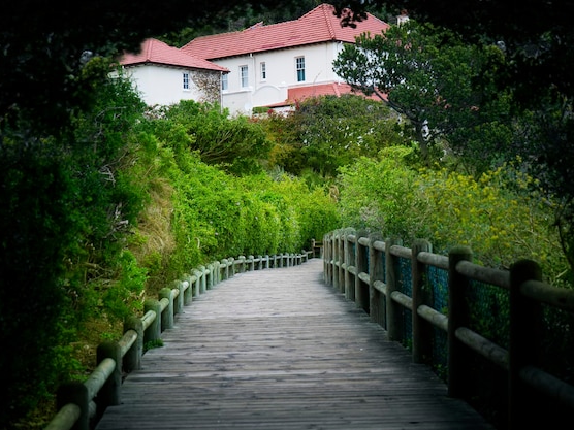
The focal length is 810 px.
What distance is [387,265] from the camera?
940 cm

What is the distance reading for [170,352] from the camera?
351 inches

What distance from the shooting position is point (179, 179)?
17.7 m

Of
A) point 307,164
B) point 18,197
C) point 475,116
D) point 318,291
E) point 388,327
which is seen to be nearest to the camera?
point 18,197

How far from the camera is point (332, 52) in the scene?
5907 centimetres

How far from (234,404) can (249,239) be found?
1958cm

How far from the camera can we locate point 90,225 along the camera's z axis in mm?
7924

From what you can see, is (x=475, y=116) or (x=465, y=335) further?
(x=475, y=116)

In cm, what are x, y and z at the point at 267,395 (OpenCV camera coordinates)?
(-16, 147, 660)

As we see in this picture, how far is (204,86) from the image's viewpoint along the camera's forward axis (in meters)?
59.7

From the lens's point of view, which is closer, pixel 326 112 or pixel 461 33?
pixel 461 33

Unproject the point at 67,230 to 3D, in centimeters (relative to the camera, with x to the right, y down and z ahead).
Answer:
(-156, 11, 577)

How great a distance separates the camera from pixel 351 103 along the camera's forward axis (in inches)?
1883

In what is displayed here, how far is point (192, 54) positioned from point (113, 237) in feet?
198

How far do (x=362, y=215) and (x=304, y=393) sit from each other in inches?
499

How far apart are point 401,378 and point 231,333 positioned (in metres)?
3.65

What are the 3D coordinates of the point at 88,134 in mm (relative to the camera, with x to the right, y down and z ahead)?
(-2013, -816, 8196)

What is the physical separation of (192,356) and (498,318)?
3.82 meters

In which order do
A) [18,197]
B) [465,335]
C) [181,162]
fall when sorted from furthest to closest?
[181,162], [465,335], [18,197]

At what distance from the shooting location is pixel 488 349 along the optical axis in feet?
18.0

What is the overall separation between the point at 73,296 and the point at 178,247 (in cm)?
613

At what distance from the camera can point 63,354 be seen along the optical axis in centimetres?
588

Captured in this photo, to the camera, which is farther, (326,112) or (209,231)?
(326,112)
